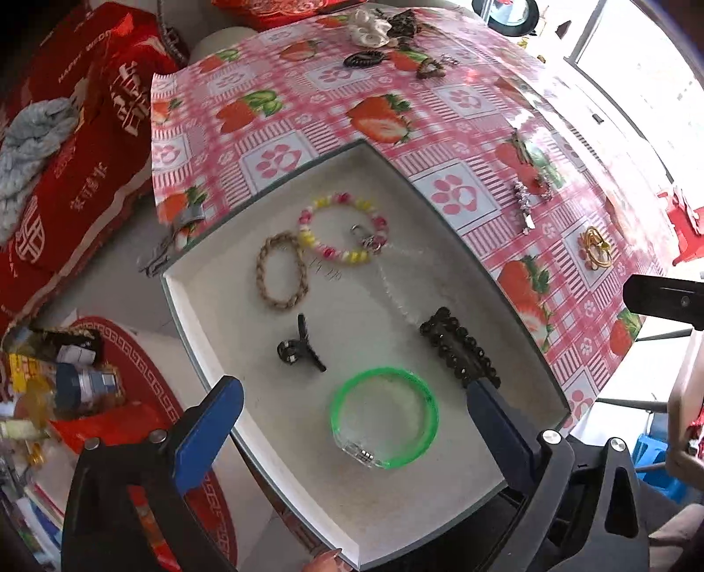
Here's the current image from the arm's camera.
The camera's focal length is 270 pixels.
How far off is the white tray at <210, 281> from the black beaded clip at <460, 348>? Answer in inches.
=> 8.2 inches
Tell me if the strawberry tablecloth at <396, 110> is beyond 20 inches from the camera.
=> no
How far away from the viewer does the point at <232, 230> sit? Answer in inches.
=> 8.0 inches
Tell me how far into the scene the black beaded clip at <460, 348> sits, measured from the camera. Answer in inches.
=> 7.2 inches
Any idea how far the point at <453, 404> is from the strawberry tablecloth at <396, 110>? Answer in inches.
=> 12.0 inches
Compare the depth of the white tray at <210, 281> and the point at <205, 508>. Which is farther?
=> the point at <205, 508>
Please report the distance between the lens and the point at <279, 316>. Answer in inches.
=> 7.9 inches
